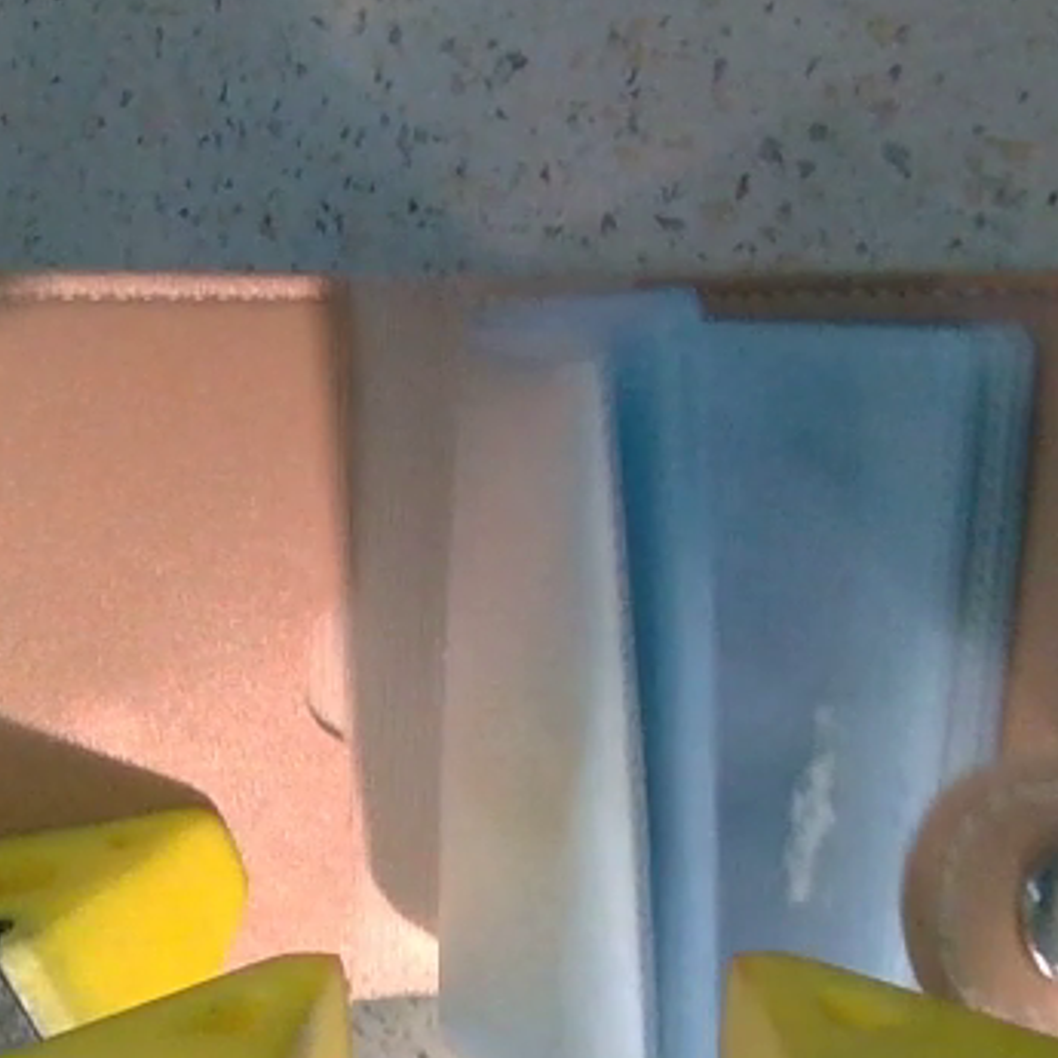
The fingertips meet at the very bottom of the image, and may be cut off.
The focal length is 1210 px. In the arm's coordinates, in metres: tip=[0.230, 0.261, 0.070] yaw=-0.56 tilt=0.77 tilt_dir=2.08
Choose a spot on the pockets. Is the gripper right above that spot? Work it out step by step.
Pockets: pixel (587, 743)
Going straight down, the gripper lands at: (705, 917)
Offset right in the picture ≈ -0.012 m
Offset up in the picture ≈ 0.015 m
Picture right, in the arm's axes = (cos(yaw), sin(yaw)) = (cos(-0.56), sin(-0.56)) = (0.847, -0.531)
Picture up, in the arm's axes = (-sin(yaw), cos(yaw)) = (0.531, 0.847)
Move = offset right × picture right + offset up × picture up = -0.012 × (0.847, -0.531) + 0.015 × (0.531, 0.847) = (-0.002, 0.019) m
New position = tip + move = (0.230, 0.261) + (-0.002, 0.019) = (0.228, 0.280) m
Distance to move = √((-0.002)² + 0.019²) = 0.019 m
Lined up (within 0.02 m)? 0.019 < 0.02, so yes
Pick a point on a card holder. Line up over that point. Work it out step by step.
Card holder: pixel (118, 544)
Going straight down, the gripper lands at: (705, 917)
Offset right in the picture ≈ -0.075 m
Offset up in the picture ≈ 0.032 m
Picture right, in the arm's axes = (cos(yaw), sin(yaw)) = (cos(-0.56), sin(-0.56)) = (0.847, -0.531)
Picture up, in the arm's axes = (-sin(yaw), cos(yaw)) = (0.531, 0.847)
Move = offset right × picture right + offset up × picture up = -0.075 × (0.847, -0.531) + 0.032 × (0.531, 0.847) = (-0.047, 0.067) m
New position = tip + move = (0.230, 0.261) + (-0.047, 0.067) = (0.183, 0.328) m
Distance to move = √((-0.047)² + 0.067²) = 0.082 m
Lined up to begin with (within 0.02 m)? 0.082 ≥ 0.02, so no
